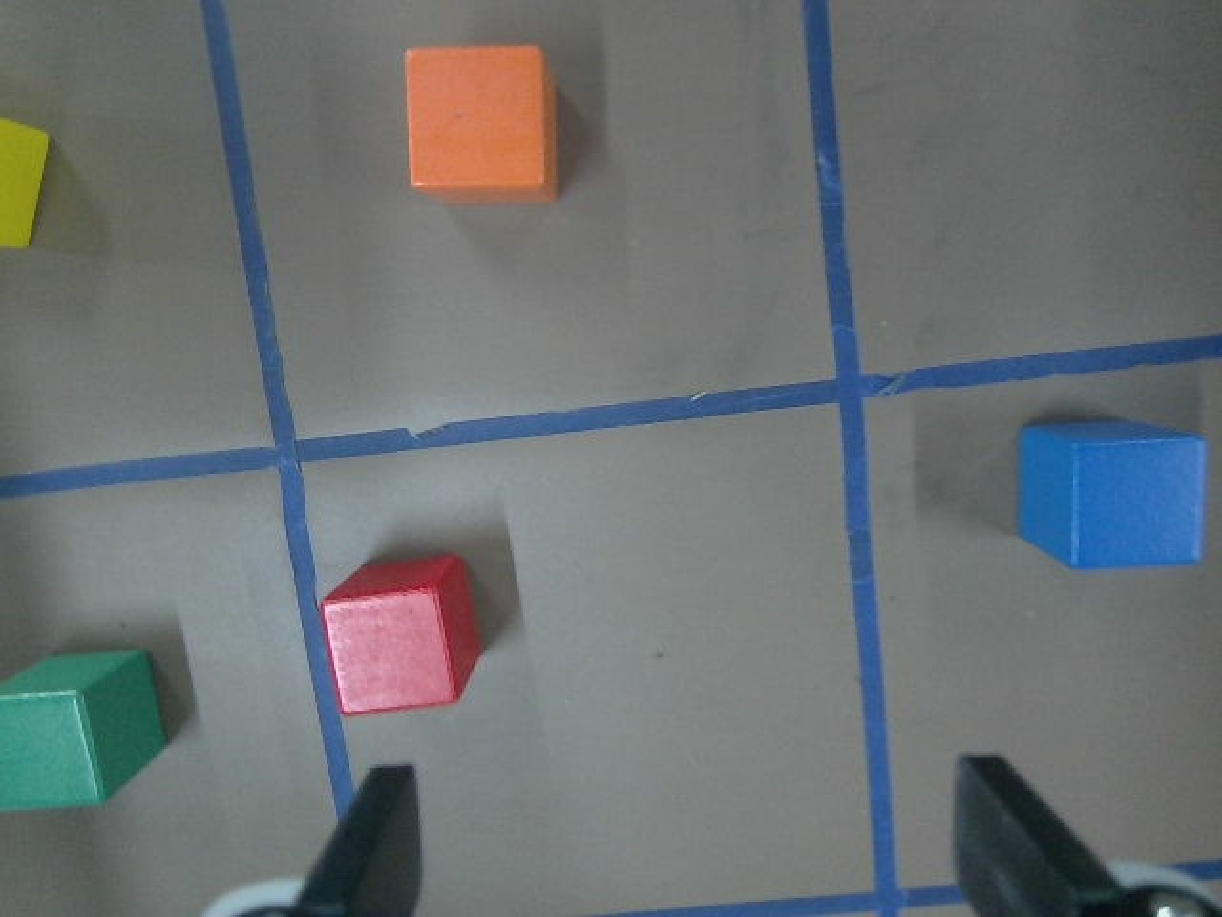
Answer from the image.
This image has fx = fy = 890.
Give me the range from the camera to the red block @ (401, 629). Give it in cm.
About 34.5 cm.
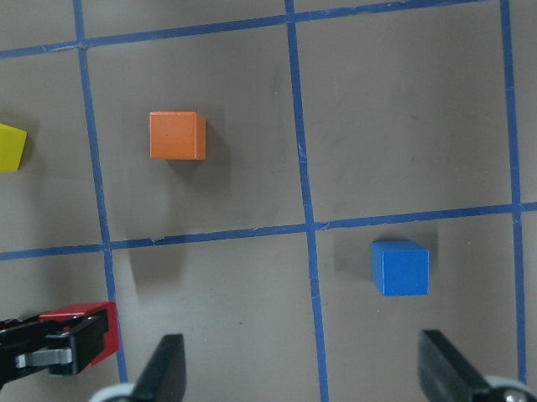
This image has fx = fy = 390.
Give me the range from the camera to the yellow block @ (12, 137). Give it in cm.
About 43.7 cm.
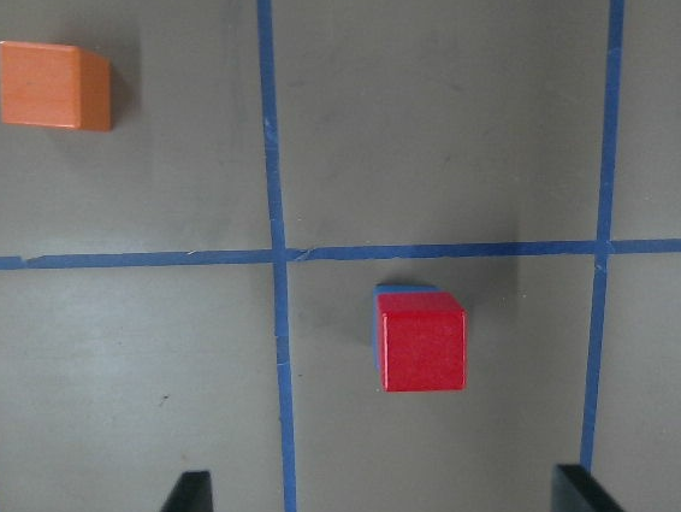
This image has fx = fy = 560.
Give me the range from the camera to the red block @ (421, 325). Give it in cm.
About 32.7 cm.
